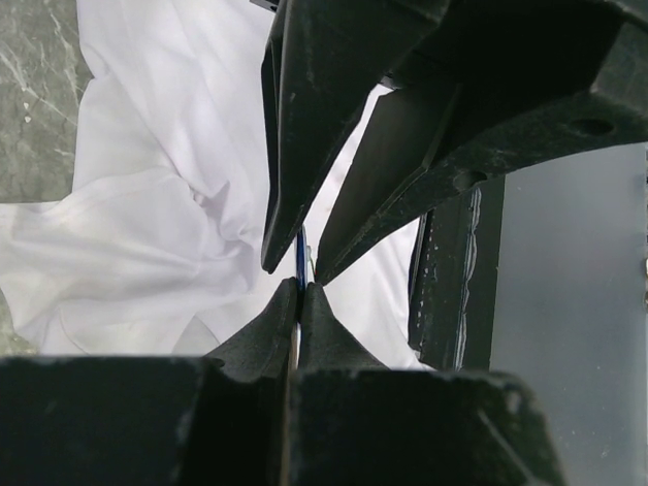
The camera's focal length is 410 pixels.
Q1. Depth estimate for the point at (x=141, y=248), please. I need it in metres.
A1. 0.305

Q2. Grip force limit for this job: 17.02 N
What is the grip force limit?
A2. 17.02 N

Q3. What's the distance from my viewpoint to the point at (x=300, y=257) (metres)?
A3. 0.140

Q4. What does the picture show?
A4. Black gripper jaws close around a thin blue and silver object above rumpled white cloth.

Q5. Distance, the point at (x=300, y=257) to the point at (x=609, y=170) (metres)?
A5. 0.757

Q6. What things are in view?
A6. Black gripper jaws, a thin blue and silver object, white cloth, a grey marbled surface, a dark-edged grey panel

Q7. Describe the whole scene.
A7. Black gripper jaws come in from the top and bottom and meet around a thin, shiny object with a blue part. Crumpled white cloth lies behind them on a grey marbled surface. On the right is a flat grey panel with a dark edge.

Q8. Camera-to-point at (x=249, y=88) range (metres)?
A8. 0.387

